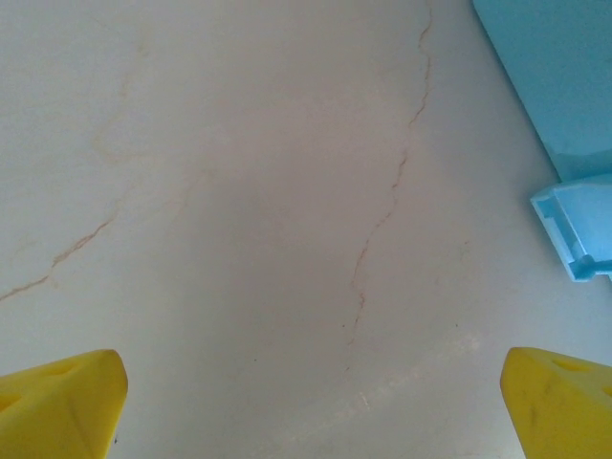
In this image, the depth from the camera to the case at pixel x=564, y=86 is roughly 15 cm.
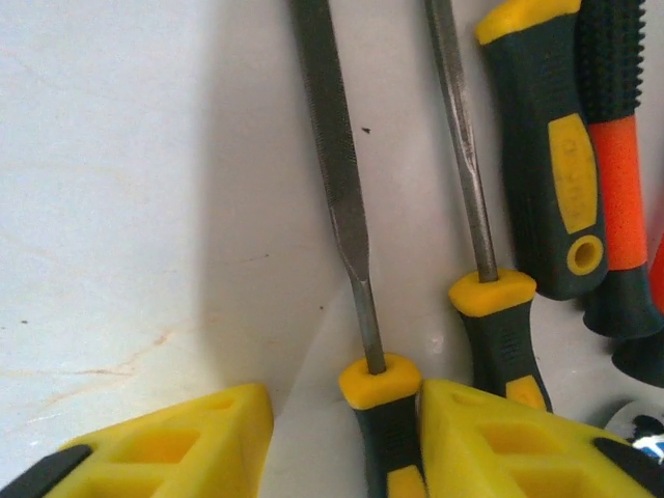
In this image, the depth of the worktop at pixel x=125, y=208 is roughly 7 cm.
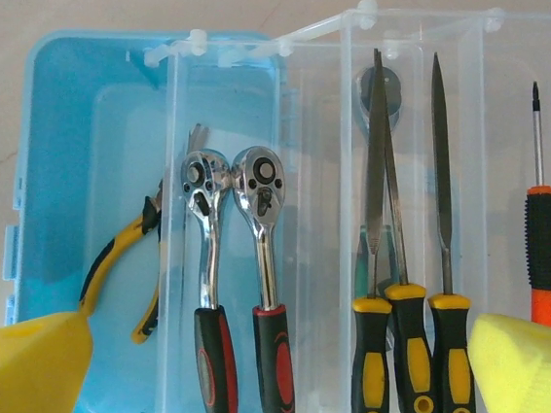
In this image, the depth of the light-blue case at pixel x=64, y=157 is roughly 26 cm.
